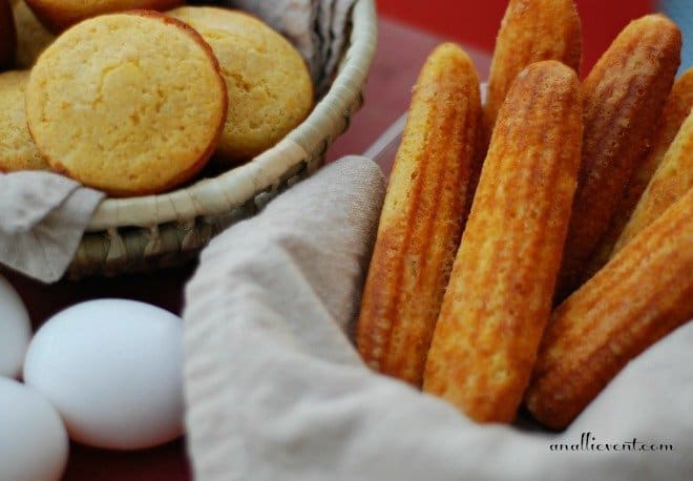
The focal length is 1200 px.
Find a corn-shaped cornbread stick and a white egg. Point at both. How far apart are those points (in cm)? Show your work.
Corn-shaped cornbread stick: pixel (508, 250), depth ≈ 36.2 cm
White egg: pixel (112, 373), depth ≈ 37.9 cm
Difference in the image plane ≈ 12.9 cm
Depth difference = 37.9 − 36.2 = 1.7 cm
Total distance = √(difference in the image plane² + depth difference²) = √(12.9² + 1.7²) = 13.0 cm
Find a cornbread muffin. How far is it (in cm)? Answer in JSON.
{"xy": [127, 103], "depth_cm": 42.1}
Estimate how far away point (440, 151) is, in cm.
39.9
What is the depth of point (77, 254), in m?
0.415
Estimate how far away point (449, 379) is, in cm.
35.4
